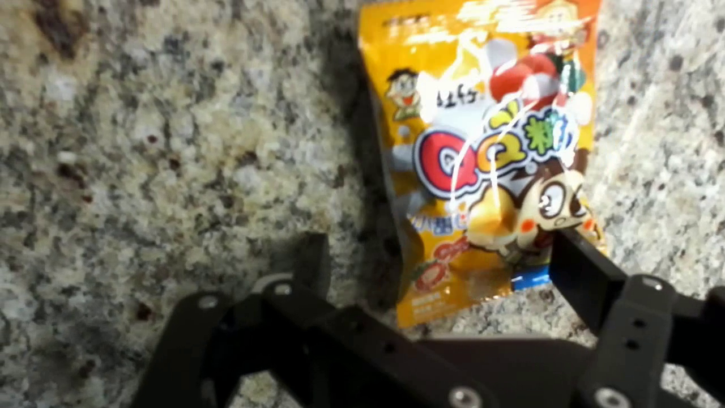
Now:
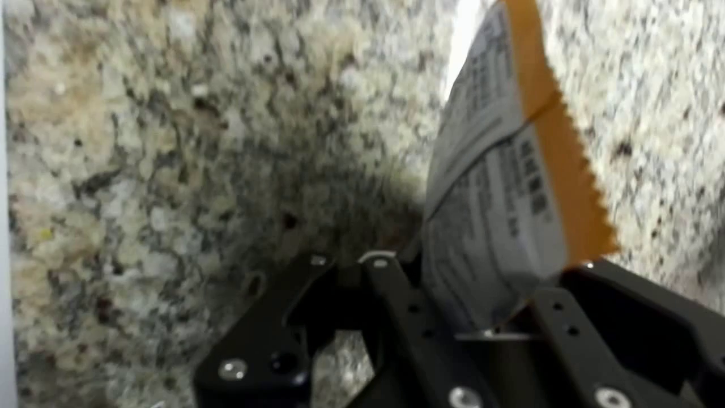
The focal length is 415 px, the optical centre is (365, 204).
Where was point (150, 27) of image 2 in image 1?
[25, 84]
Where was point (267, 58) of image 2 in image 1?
[152, 138]
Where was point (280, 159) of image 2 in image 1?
[145, 245]
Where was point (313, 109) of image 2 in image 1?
[195, 201]
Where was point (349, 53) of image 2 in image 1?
[252, 151]
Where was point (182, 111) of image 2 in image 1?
[43, 174]
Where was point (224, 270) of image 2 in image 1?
[55, 345]
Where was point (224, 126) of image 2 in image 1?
[87, 198]
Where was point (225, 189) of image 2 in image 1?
[75, 263]
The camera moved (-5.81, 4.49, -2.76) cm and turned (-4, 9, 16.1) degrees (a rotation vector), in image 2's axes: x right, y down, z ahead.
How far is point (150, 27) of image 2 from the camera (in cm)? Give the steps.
Same point in image 1: (25, 84)
Lens distortion: small
Corrected for the turn = (25, 84) rotated by (4, -9, -16.1) degrees = (-138, 158)
Parallax in x = -138 - 150 = -288 px
Pixels from centre = -138 - 365 = -503 px
Depth = (focal length · move right - pixels from centre · move ahead) / parallax = (415 · (-5.81) - (-503) · (-2.76)) / (-288) = (-2411.15 - 1388.28) / (-288) = -3799.43 / (-288) = 13.2 cm
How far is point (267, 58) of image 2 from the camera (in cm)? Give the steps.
Same point in image 1: (152, 138)
Lens distortion: small
Corrected for the turn = (152, 138) rotated by (4, -9, -16.1) degrees = (44, 179)
Parallax in x = 44 - 267 = -223 px
Pixels from centre = 44 - 365 = -321 px
Depth = (focal length · move right - pixels from centre · move ahead) / parallax = (415 · (-5.81) - (-321) · (-2.76)) / (-223) = (-2411.15 - 885.96) / (-223) = -3297.11 / (-223) = 14.8 cm
